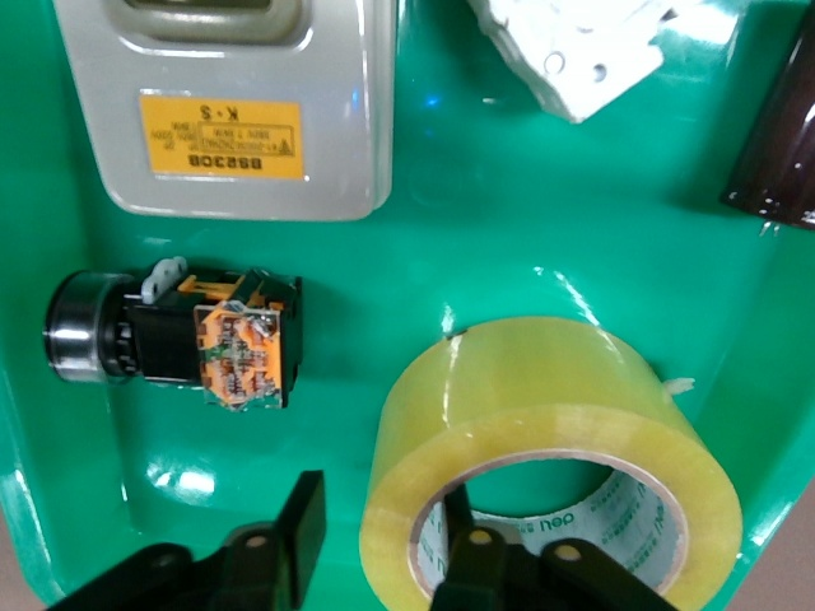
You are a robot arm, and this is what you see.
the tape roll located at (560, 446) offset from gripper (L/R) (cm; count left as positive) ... -4.9
